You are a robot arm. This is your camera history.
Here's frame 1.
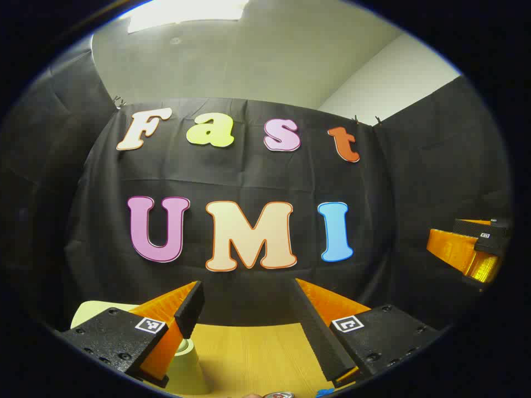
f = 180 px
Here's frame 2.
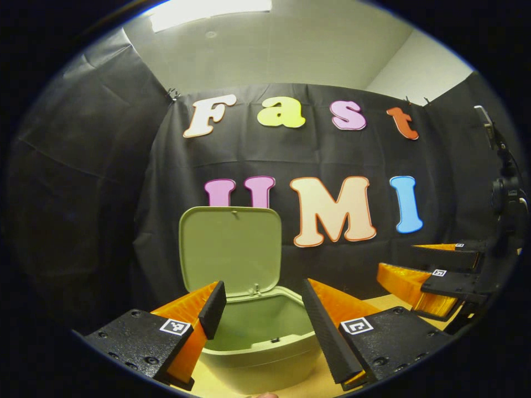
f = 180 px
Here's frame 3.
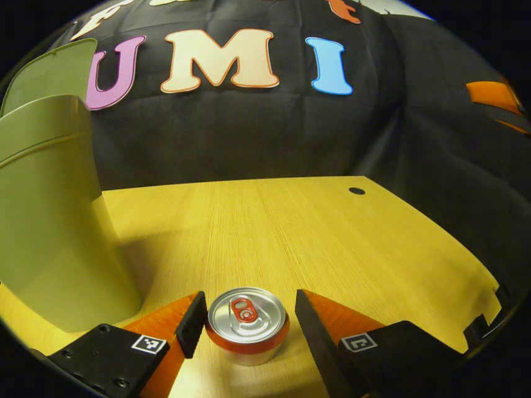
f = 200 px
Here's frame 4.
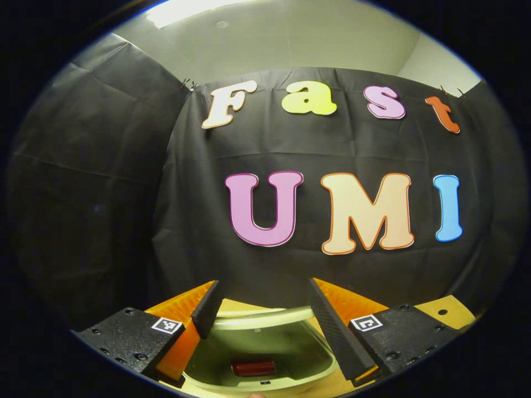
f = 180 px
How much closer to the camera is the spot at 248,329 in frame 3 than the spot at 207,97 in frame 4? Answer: 68.3cm
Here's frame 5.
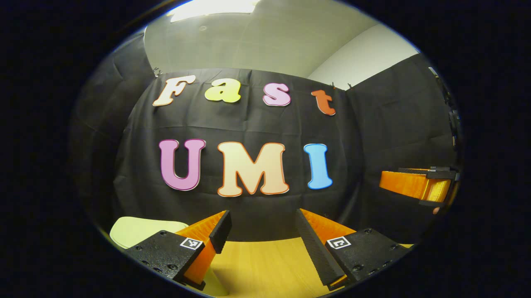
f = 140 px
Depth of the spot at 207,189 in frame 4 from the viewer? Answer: approximately 72.4cm
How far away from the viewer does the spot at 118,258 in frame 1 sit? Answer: approximately 52.9cm
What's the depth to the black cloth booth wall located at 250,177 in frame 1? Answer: approximately 74.0cm
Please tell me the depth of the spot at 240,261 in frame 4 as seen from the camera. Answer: approximately 67.0cm
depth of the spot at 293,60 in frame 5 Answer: approximately 171.4cm
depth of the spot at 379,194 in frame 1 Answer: approximately 75.7cm
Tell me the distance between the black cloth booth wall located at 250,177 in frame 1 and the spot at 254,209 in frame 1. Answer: approximately 15.6cm
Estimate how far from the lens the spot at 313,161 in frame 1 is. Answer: approximately 80.9cm
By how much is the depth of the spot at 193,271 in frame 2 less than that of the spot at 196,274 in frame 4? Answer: 46.2cm
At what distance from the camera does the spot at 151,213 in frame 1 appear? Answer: approximately 61.0cm
